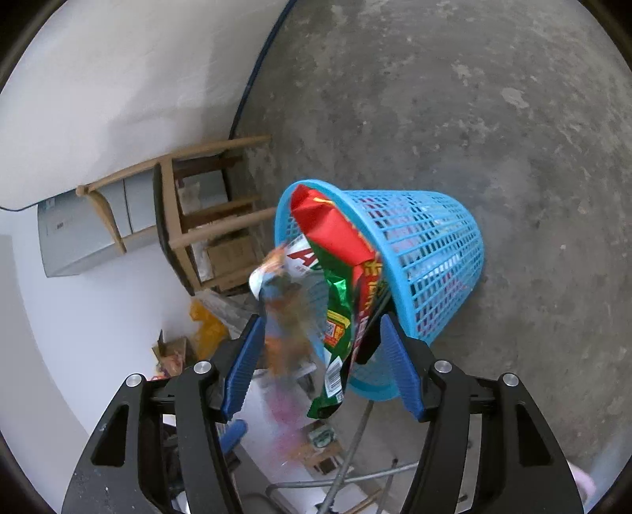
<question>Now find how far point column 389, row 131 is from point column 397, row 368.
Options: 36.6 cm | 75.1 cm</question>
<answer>36.6 cm</answer>
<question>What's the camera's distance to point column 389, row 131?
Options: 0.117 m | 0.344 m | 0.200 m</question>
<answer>0.344 m</answer>
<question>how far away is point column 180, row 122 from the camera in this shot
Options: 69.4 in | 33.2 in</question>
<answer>33.2 in</answer>
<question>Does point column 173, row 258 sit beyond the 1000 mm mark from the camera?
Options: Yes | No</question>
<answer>No</answer>
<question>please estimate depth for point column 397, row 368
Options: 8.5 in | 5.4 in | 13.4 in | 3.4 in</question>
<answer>3.4 in</answer>
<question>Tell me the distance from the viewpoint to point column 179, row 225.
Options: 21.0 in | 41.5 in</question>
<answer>21.0 in</answer>
